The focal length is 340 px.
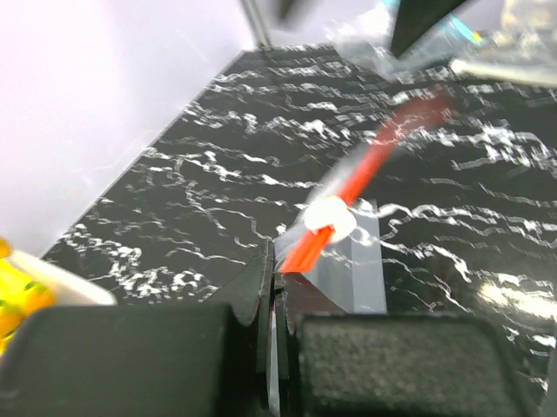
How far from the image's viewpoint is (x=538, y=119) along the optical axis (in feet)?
1.326

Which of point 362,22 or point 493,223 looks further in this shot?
point 362,22

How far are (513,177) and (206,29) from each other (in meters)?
0.694

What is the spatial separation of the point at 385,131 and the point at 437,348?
0.490 meters

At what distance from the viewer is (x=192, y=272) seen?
1.466ft

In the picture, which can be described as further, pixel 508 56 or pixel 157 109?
pixel 157 109

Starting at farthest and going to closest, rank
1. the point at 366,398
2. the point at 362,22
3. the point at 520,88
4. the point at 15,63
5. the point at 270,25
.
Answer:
the point at 270,25 > the point at 362,22 > the point at 15,63 > the point at 520,88 > the point at 366,398

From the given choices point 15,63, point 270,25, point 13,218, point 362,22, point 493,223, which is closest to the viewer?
point 493,223

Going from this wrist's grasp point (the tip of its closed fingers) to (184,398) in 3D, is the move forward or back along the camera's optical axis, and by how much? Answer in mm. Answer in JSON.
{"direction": "back", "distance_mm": 113}

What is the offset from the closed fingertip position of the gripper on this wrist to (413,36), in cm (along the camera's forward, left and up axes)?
(4.0, -7.7, 11.8)

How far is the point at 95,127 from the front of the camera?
625 mm

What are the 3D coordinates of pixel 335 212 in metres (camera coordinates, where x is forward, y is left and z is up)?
(0.122, -0.020, 0.000)

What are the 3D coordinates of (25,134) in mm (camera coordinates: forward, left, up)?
(542, 411, 126)

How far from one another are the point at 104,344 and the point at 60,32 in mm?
689

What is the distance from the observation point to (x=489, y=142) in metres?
0.409

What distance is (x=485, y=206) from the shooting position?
35.8 cm

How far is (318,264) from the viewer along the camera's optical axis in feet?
1.269

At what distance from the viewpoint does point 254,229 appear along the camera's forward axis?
45.6 cm

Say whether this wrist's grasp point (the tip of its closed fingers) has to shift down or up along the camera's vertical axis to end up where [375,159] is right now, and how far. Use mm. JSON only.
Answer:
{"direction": "up", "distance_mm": 90}

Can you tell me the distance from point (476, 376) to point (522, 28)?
0.648 meters

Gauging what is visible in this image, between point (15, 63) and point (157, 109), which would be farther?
point (157, 109)

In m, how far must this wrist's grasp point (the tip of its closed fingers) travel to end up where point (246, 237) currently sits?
0.306

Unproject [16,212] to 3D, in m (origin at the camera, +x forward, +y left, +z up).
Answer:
(0.557, 0.437, -0.001)

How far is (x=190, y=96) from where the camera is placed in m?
0.773

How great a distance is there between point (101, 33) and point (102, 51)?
0.098 feet

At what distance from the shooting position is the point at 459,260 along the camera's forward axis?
33.2cm

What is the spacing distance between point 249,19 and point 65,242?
0.665 metres
